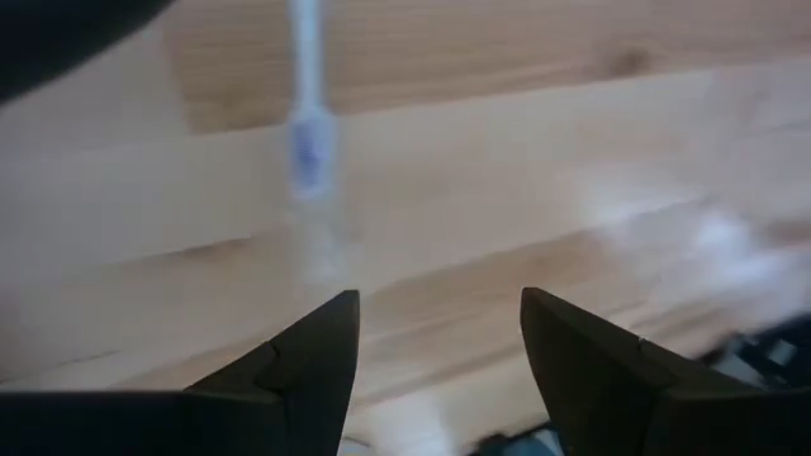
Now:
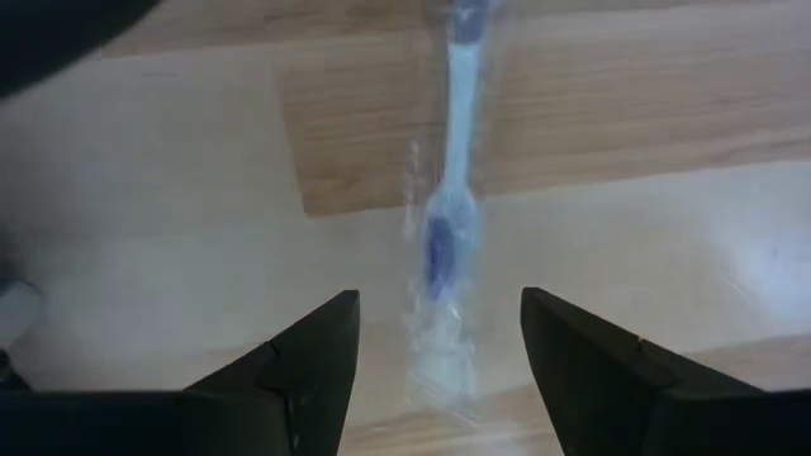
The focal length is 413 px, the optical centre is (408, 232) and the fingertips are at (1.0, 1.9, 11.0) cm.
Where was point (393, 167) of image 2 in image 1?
[260, 90]
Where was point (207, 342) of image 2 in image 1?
[116, 257]
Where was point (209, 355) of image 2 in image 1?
[121, 269]
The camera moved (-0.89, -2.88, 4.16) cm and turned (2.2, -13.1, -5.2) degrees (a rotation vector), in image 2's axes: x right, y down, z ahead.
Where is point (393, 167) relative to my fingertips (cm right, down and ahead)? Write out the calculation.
Match in image 1: (260, 90)
Lens distortion: small
Corrected for the turn = (260, 90) rotated by (-2.2, 13.1, 5.2) degrees = (373, 106)
Shift in y = 106 - 167 = -61 px
Pixels from centre = 106 - 232 = -126 px
Depth = (focal length * move down - pixels from centre * move ahead) / shift = (413 * (-2.88) - (-126) * 4.16) / (-61) = (-1189.44 - (-524.16)) / (-61) = -665.28 / (-61) = 10.9 cm
Right of the camera = (x - centre x) * depth / focal length = (393 - 408) * 10.9 / 413 = -0.4 cm
Down from the camera = (y - centre y) * depth / focal length = (167 - 232) * 10.9 / 413 = -1.7 cm
From the fingertips = (right, down, depth) - fingertips = (-0.4, -1.7, 10.9) - (1.0, 1.9, 11.0) = (-1.4, -3.6, -0.1) cm
Between the fingers? no
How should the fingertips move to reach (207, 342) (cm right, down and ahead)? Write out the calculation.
Match in image 1: (116, 257)
Lens distortion: small
Corrected for the turn = (116, 257) rotated by (-2.2, 13.1, 5.2) degrees = (238, 250)
Shift in y = 250 - 342 = -92 px
Pixels from centre = 250 - 232 = 18 px
Depth = (focal length * move down - pixels from centre * move ahead) / shift = (413 * (-2.88) - 18 * 4.16) / (-92) = (-1189.44 - 74.88) / (-92) = -1264.32 / (-92) = 13.7 cm
Right of the camera = (x - centre x) * depth / focal length = (207 - 408) * 13.7 / 413 = -6.7 cm
Down from the camera = (y - centre y) * depth / focal length = (342 - 232) * 13.7 / 413 = 3.6 cm
From the fingertips = (right, down, depth) - fingertips = (-6.7, 3.6, 13.7) - (1.0, 1.9, 11.0) = (-7.7, 1.7, 2.7) cm
Between the fingers? no
